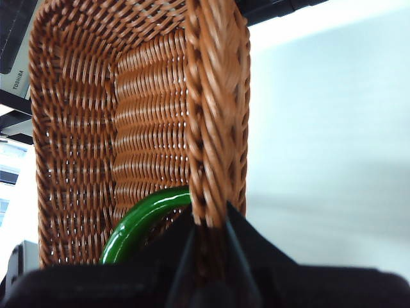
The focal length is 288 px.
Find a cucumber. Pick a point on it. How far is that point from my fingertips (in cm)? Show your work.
Where the fingertips would meet: pixel (209, 209), depth: about 13.4 cm
Cucumber: pixel (139, 221), depth: about 17.7 cm
Ahead = object depth - fingertip depth = 17.7 - 13.4 = 4.3 cm
Right of the fingertips: about -4.4 cm
Down from the fingertips: about 1.6 cm
Straight-line distance = sqrt(ahead^2 + right^2 + down^2) = sqrt(4.3^2 + (-4.4)^2 + 1.6^2) = 6.4 cm
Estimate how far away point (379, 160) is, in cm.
27.6
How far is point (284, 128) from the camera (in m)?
0.356
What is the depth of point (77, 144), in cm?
24.6
